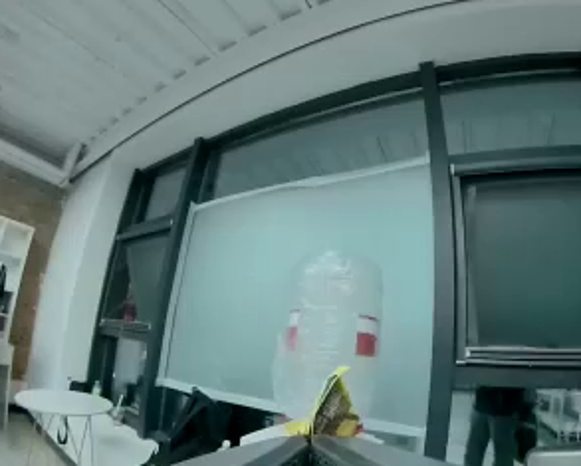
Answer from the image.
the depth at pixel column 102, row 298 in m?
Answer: 2.61 meters
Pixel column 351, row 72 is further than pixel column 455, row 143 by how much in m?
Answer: 0.35 meters
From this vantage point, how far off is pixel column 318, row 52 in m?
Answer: 1.76 meters
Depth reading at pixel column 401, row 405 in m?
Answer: 1.08 meters
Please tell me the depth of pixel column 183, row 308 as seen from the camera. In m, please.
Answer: 2.03 meters
